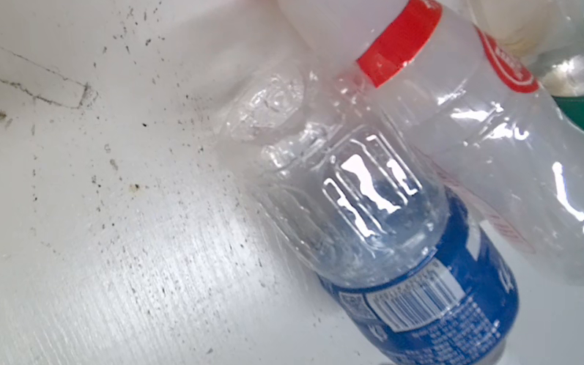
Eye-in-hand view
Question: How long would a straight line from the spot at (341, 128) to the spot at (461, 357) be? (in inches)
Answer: 3.8 inches

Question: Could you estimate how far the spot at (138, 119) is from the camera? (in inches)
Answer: 7.8 inches

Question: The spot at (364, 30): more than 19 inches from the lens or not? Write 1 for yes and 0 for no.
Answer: 0

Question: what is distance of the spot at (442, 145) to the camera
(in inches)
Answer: 8.8 inches

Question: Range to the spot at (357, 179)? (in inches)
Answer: 7.3 inches

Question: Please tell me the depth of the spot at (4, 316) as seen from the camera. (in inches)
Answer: 7.2 inches

